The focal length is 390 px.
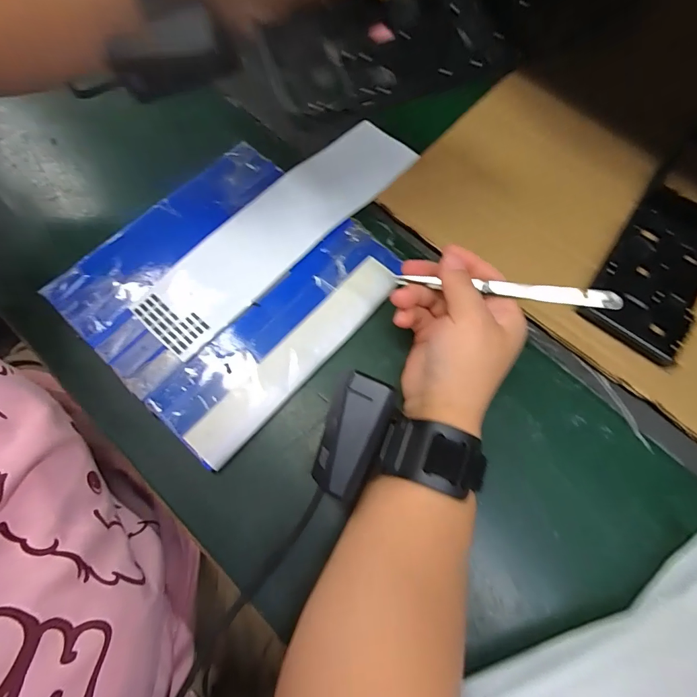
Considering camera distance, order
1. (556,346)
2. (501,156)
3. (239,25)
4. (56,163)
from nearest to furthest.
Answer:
(239,25) < (556,346) < (501,156) < (56,163)

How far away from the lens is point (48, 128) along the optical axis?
416 millimetres

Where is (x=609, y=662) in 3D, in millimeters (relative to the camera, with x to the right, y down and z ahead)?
(141, 169, 211)

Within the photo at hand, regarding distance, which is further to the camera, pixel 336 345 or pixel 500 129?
pixel 500 129

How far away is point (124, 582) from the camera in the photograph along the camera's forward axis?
21.3 centimetres

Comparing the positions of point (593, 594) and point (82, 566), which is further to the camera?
point (593, 594)

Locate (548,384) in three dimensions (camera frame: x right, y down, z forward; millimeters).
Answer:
(146, 26, 285)

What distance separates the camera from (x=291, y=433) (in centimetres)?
27.3

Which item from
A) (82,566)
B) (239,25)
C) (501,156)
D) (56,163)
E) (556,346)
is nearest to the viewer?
(82,566)

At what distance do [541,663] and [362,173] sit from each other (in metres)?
0.355

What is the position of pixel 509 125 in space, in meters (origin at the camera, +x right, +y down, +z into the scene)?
(0.148, -0.206, 0.361)

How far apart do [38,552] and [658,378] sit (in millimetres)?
394

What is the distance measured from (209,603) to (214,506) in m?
0.142

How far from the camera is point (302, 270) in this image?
0.985 ft

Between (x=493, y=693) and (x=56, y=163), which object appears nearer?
(x=493, y=693)

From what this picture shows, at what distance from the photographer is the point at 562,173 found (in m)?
0.351

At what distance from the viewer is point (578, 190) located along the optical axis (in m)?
0.343

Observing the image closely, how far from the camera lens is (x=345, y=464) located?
214 millimetres

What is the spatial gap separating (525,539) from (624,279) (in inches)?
8.36

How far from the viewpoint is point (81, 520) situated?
0.215 meters

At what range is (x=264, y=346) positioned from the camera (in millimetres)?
283
